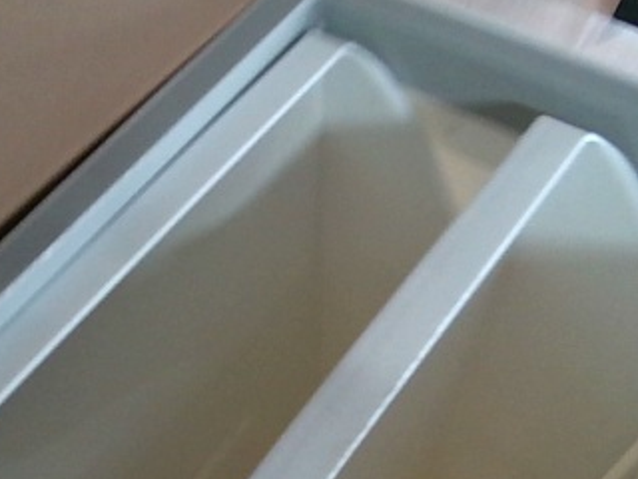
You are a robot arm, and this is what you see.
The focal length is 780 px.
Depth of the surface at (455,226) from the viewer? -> 6.6 inches
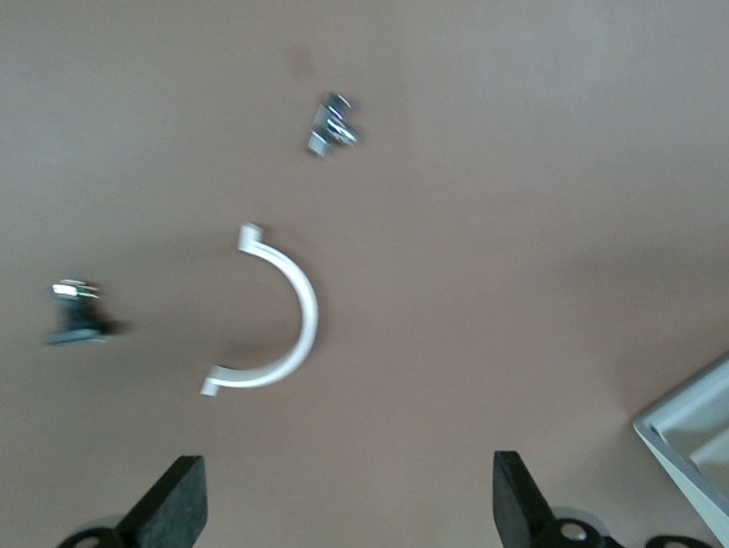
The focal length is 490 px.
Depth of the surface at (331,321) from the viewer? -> 21.2 inches
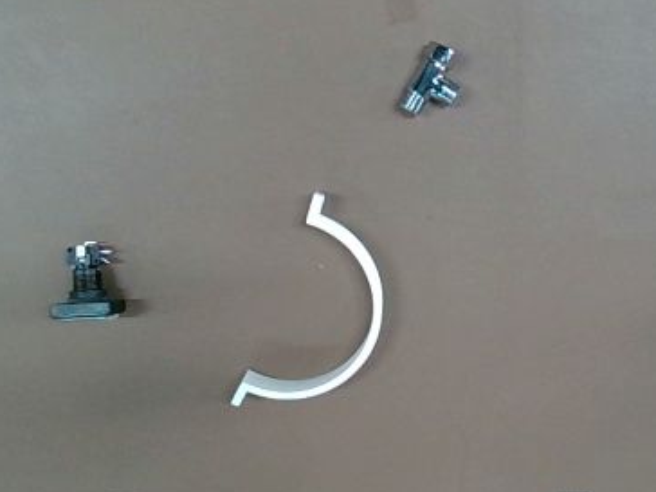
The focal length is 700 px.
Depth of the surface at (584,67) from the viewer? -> 21.6 inches
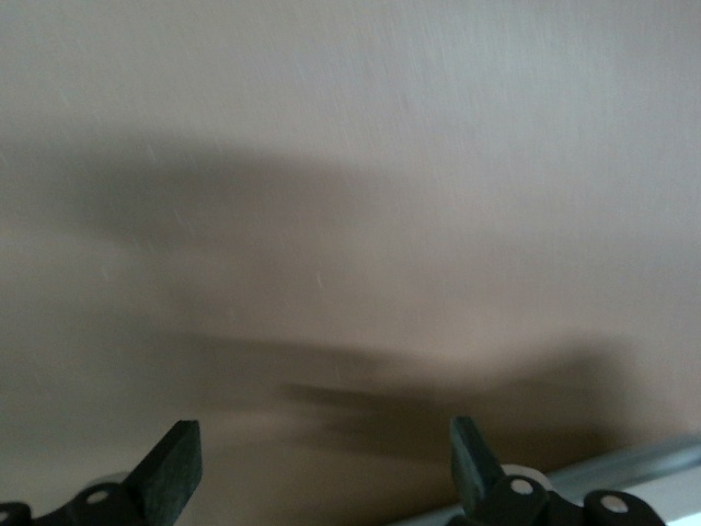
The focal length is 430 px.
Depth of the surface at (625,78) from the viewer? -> 6.0 inches
